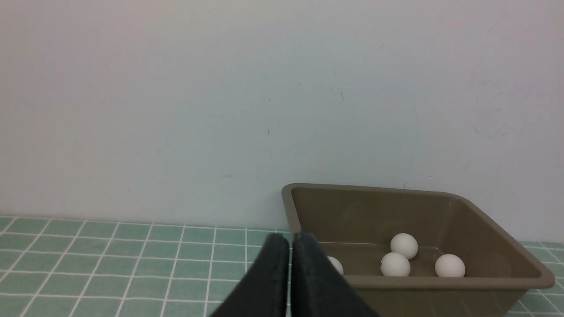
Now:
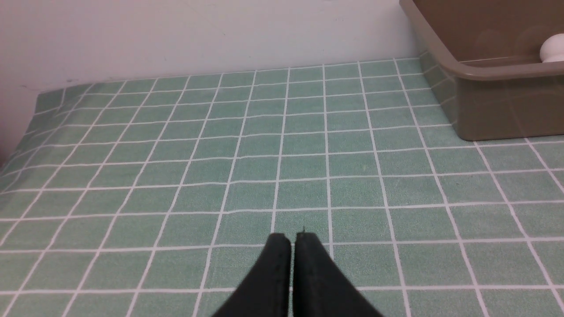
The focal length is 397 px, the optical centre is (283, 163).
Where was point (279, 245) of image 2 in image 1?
on the gripper
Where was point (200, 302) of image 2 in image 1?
out of view
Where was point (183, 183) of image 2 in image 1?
out of view
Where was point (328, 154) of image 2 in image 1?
out of view
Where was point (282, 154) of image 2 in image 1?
out of view
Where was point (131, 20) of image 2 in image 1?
[37, 165]
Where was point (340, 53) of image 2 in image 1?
[232, 219]
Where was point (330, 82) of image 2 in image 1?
[218, 247]
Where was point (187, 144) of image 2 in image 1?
[67, 303]
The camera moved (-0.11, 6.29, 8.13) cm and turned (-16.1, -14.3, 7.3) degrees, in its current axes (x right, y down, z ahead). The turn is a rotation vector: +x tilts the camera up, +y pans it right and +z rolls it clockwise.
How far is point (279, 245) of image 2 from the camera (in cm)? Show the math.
In image 1: it moves with the camera, so can't triangulate
Estimated depth ≈ 10.4 cm
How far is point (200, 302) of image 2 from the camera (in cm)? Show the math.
In image 1: out of view, so can't triangulate
Estimated depth ≈ 28.0 cm
